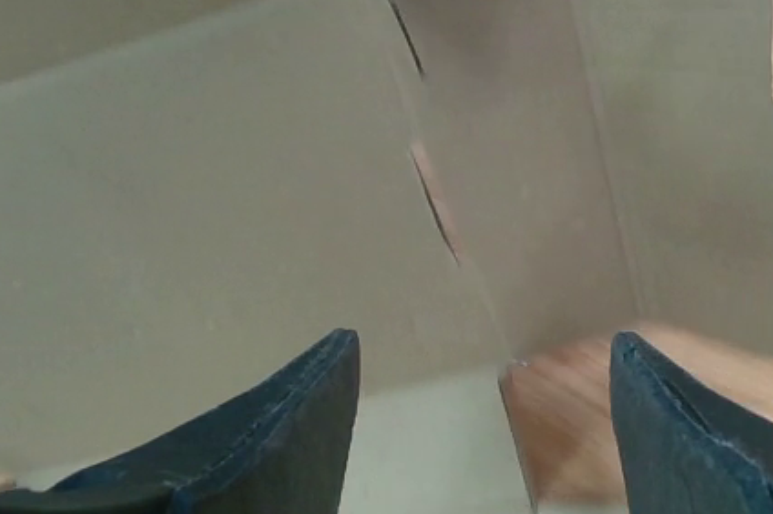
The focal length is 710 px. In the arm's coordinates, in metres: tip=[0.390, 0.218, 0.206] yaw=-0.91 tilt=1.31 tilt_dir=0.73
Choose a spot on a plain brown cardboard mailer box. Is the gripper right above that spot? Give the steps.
Plain brown cardboard mailer box: pixel (175, 102)
Going straight down, the gripper lands at: (576, 472)
Gap right in the image: about -0.096 m
Gap up in the image: about 0.088 m
Image right, in the arm's axes = (cos(yaw), sin(yaw)) = (cos(-0.91), sin(-0.91)) = (0.614, -0.790)
Image up, in the arm's axes = (-sin(yaw), cos(yaw)) = (0.790, 0.614)
Move = gap right * image right + gap up * image up = -0.096 * (0.614, -0.790) + 0.088 * (0.790, 0.614) = (0.011, 0.130) m
Goal = tip + move = (0.390, 0.218) + (0.011, 0.130) = (0.401, 0.348) m
Length of the move = sqrt(0.011^2 + 0.130^2) = 0.130 m
Lined up (within 0.02 m)? 0.130 >= 0.02, so no
